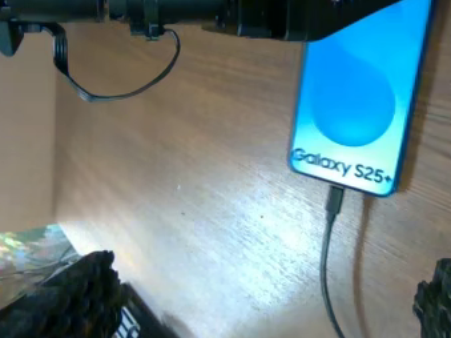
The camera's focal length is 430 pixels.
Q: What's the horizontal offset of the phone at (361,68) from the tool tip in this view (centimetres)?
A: right 5.5 cm
